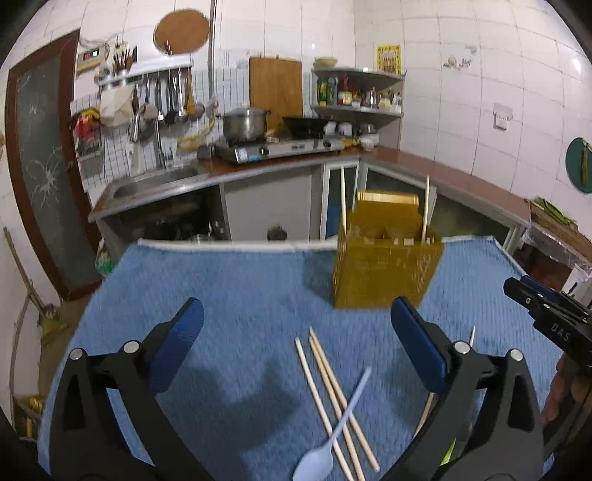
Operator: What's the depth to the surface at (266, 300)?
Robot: Approximately 35.5 centimeters.
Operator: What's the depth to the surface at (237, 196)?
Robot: Approximately 105.2 centimeters.
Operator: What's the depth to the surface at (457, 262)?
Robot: Approximately 43.4 centimeters.
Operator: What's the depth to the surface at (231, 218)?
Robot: Approximately 108.7 centimeters.
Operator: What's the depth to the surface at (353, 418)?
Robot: Approximately 19.0 centimeters.
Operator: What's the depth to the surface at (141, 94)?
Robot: Approximately 89.9 centimeters.
